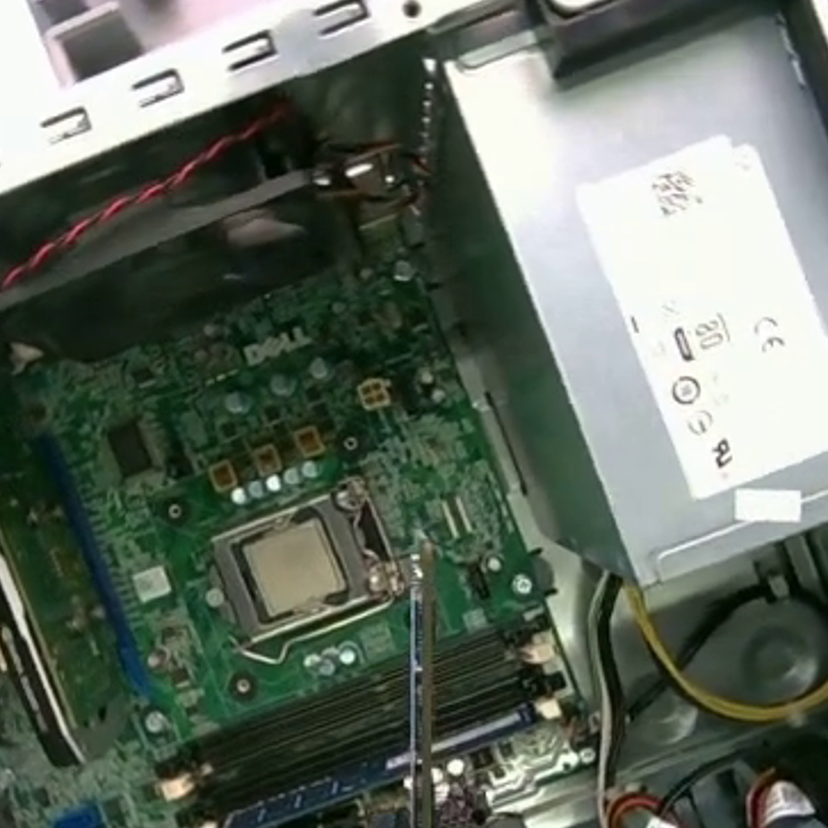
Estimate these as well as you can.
Where should a robot be, left or right of the green motherboard @ (201, 505), to pull it away from the side edge of the picture it's nearest?
right
If this photo were rotated a quarter turn clockwise, which part would the green motherboard @ (201, 505) end up in, bottom or top?
top
